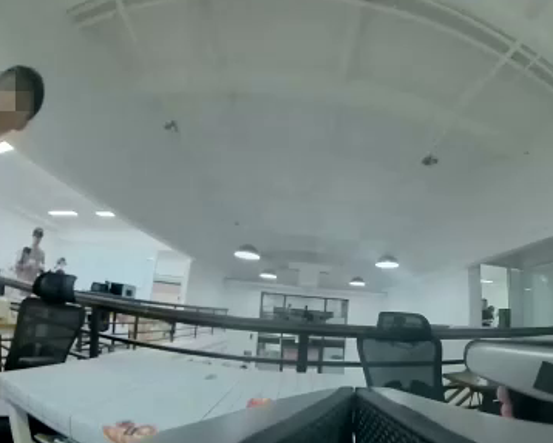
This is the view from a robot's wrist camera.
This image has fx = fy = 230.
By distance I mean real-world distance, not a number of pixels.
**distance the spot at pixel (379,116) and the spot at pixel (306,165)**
roughly 1.46 meters

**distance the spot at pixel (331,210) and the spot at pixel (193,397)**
roughly 4.52 meters

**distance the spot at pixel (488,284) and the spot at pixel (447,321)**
roughly 1.28 meters

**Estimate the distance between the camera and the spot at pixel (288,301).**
I'd say 6.48 meters.

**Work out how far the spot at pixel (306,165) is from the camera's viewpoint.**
That's 3.96 meters.

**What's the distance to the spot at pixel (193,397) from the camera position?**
It's 0.67 meters away.

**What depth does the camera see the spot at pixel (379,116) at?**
2.82 meters.

